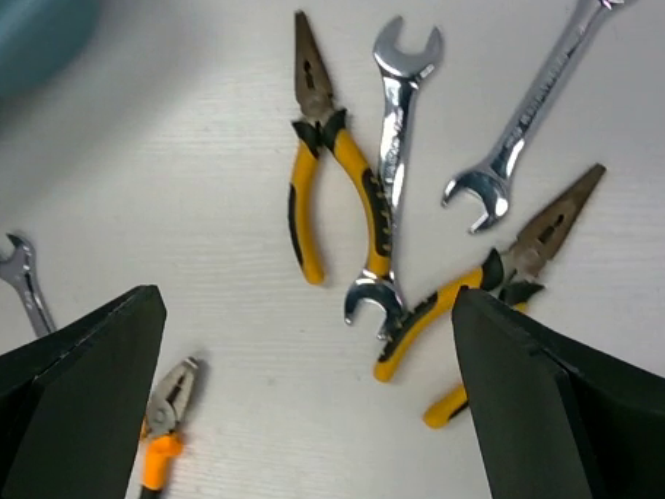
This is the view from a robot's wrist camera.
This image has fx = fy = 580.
What's the camera depth reading for pixel x=165, y=2?
about 35.6 centimeters
How far off is pixel x=94, y=2 from pixel x=165, y=2?
about 4.4 centimeters
How far away does pixel x=104, y=113 sit from the point where this was shot?
about 36.7 centimeters
Farther one, pixel x=91, y=307 or pixel x=78, y=423?
pixel x=91, y=307
